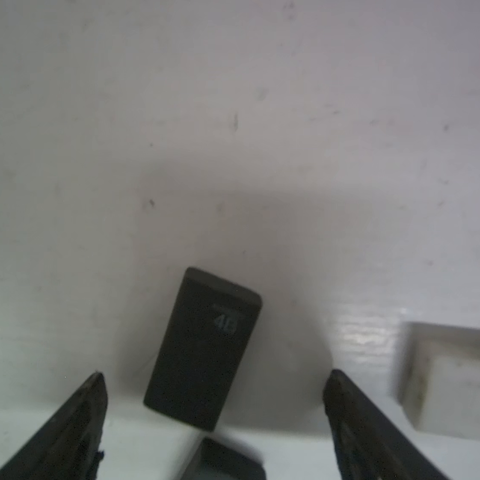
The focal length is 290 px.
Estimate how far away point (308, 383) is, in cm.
9.5
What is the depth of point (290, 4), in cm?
7.4
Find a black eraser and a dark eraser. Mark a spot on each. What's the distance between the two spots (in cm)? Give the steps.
Black eraser: at (217, 465), depth ≈ 9.5 cm
Dark eraser: at (214, 315), depth ≈ 8.5 cm
Offset in the image plane ≈ 4.9 cm
Depth offset = 9.5 - 8.5 = 1.0 cm
Straight-line distance = sqrt(offset in the image plane^2 + depth offset^2) = sqrt(4.9^2 + 1.0^2) = 5.0 cm
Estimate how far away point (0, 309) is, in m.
0.10
